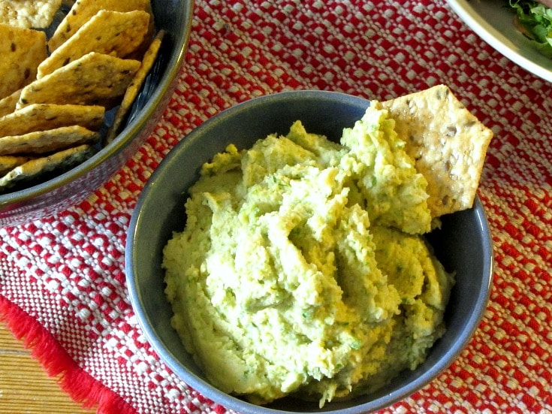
How wide is the green hummus dip, so I know how far to open the claw (centimeters)?
Answer: 9
Estimate how far from the lens the green hummus dip is. In centimeters, please.
Answer: 30
Can you tell how far the cracker with seeds located at column 442, row 145 is from the camera (centimeters)?
Answer: 32
